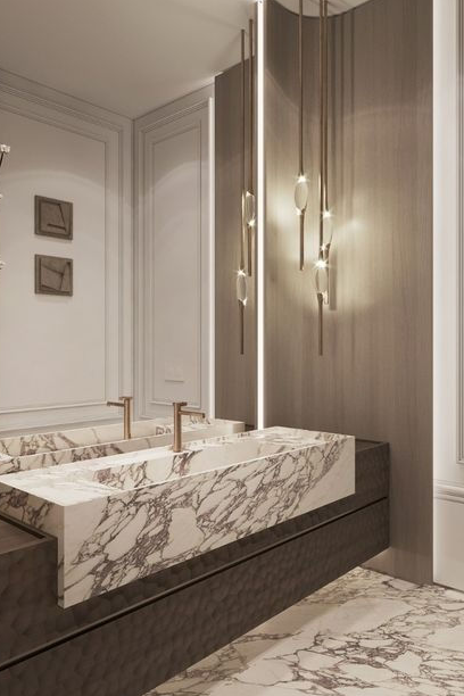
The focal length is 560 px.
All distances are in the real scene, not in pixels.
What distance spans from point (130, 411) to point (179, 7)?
1.31 metres

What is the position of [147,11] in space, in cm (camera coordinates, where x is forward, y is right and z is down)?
(172, -26, -103)

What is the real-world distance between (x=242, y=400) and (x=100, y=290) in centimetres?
81

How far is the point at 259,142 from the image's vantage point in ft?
7.24

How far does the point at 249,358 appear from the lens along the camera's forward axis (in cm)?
223

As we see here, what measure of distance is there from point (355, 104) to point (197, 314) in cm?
122

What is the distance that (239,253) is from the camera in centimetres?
209

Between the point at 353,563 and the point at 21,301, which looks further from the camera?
the point at 353,563

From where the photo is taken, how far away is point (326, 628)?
1920mm

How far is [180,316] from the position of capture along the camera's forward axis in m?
1.80

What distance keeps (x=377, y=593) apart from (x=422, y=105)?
75.6 inches

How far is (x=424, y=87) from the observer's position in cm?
218

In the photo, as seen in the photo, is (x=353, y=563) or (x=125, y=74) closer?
(x=125, y=74)

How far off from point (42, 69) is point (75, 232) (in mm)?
416

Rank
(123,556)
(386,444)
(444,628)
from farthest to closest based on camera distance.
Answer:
(386,444)
(444,628)
(123,556)

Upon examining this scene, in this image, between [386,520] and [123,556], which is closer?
[123,556]

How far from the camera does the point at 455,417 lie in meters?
2.20

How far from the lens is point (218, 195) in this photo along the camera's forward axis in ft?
6.41

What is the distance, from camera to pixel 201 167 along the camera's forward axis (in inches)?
73.6

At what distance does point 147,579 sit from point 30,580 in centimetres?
32

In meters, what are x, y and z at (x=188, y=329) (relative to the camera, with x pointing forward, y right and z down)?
(1.83, -0.14, -0.06)

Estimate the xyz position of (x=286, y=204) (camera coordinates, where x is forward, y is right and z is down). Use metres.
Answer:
(2.40, 0.23, -0.62)

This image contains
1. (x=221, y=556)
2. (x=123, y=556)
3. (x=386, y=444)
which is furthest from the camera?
(x=386, y=444)
